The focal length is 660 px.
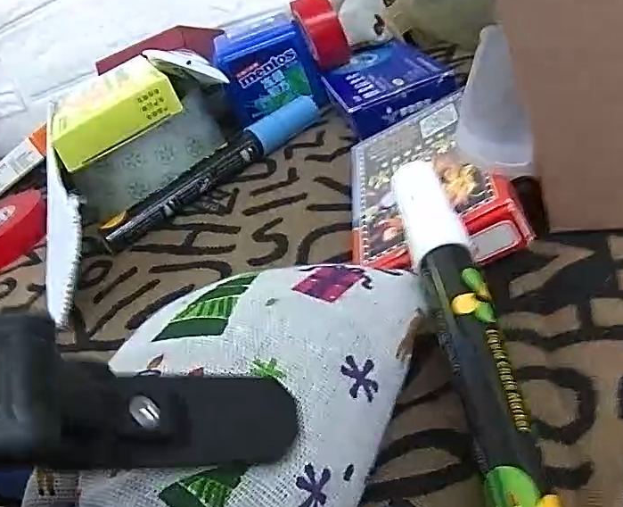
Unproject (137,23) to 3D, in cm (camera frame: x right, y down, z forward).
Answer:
(-13.6, -19.1, 51.1)

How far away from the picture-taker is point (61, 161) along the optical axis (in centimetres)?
31.5

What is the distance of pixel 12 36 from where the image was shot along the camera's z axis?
1.777ft

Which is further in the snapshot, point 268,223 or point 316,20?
point 316,20

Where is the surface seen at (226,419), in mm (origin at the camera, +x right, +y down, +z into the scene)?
(-16, 31, 124)

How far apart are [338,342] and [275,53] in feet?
0.869

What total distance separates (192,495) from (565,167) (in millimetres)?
155

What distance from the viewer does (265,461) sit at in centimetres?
12.6

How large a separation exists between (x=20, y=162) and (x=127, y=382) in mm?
383

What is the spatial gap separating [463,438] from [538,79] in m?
0.107

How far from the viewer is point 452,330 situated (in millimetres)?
162

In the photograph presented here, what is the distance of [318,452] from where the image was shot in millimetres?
133

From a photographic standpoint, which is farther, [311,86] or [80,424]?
[311,86]

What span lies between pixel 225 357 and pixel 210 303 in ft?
0.091

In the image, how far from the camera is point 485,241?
20.8 centimetres

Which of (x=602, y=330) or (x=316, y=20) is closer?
(x=602, y=330)

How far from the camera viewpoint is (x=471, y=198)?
213mm

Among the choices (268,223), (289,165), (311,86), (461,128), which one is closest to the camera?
(461,128)

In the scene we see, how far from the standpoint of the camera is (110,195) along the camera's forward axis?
34.4 cm

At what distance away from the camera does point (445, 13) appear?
37.7 cm

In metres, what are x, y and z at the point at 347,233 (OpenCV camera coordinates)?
(0.014, -0.008, 0.268)

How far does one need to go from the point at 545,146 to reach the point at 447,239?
5.2 centimetres

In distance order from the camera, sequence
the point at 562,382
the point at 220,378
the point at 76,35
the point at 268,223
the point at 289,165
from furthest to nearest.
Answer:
the point at 76,35, the point at 289,165, the point at 268,223, the point at 562,382, the point at 220,378
